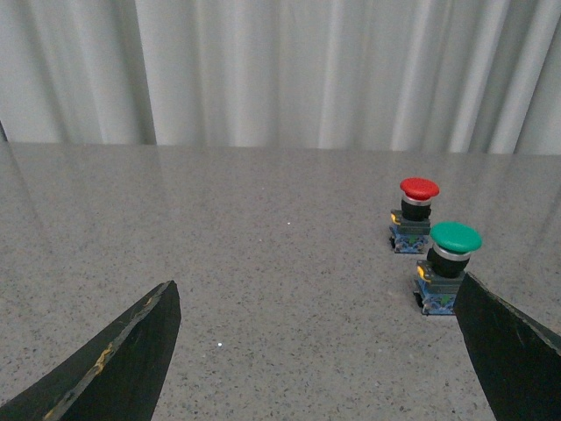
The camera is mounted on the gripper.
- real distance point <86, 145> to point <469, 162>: 730 mm
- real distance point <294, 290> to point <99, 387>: 268 mm
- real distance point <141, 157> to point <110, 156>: 58 mm
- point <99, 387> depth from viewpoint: 63 mm
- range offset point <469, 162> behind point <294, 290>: 309 mm
